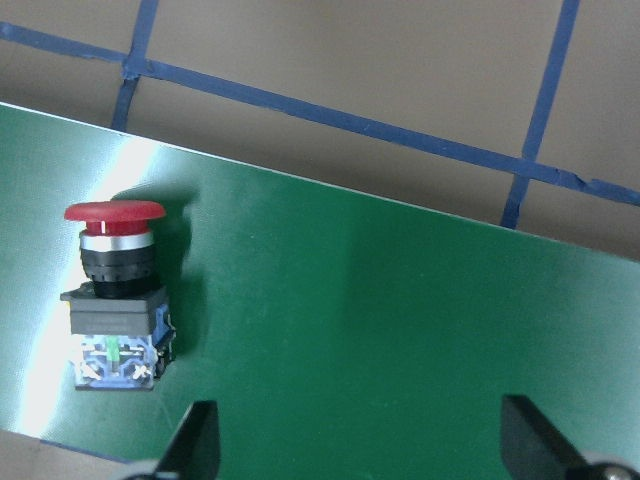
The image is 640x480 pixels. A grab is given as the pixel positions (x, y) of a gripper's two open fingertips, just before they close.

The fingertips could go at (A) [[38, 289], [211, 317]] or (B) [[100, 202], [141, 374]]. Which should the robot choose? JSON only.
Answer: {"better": "A", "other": "finger_hits_object"}

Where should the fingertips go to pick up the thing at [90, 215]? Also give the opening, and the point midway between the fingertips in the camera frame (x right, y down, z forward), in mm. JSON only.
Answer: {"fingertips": [[51, 294], [192, 291]], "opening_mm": 64, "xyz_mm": [-91, 24, 211]}

